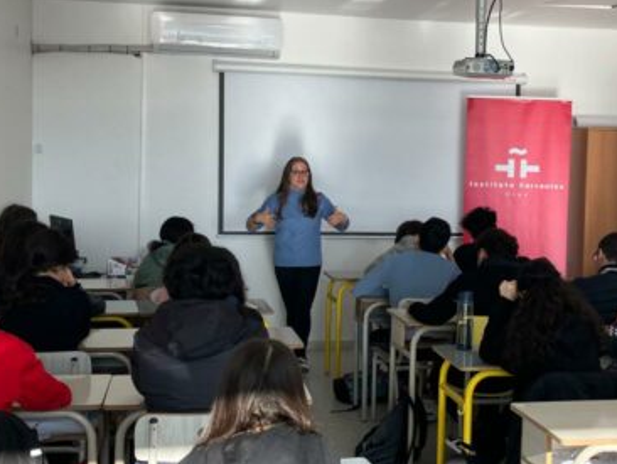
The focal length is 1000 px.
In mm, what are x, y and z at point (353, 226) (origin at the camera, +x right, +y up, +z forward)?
(376, 42, 8294)

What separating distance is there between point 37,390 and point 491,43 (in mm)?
6095

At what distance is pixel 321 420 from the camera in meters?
5.89

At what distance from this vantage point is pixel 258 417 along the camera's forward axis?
2.29 meters

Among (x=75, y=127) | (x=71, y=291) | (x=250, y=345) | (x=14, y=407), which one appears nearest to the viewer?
(x=250, y=345)

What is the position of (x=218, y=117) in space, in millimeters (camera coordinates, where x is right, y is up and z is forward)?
(-702, 905, 7976)

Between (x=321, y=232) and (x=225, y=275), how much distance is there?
4.26 m

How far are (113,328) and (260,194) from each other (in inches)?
118

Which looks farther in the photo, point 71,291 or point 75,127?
point 75,127

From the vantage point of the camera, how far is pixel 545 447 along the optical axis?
326 cm

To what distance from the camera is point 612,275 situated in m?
4.83

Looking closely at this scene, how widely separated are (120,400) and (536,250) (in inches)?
219

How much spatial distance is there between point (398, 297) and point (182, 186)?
2.71 metres

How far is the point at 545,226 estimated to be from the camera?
839cm

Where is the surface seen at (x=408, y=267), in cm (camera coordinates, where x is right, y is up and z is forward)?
(59, -21, 582)

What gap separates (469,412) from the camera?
410 cm

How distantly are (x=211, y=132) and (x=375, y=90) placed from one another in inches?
54.6

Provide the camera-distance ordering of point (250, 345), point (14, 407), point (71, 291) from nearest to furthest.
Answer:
point (250, 345) < point (14, 407) < point (71, 291)

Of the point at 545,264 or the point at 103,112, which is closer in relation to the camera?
the point at 545,264

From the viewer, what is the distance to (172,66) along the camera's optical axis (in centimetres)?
786

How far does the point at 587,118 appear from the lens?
8.54m

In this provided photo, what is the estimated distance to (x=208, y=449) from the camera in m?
2.23

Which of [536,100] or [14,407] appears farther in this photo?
[536,100]
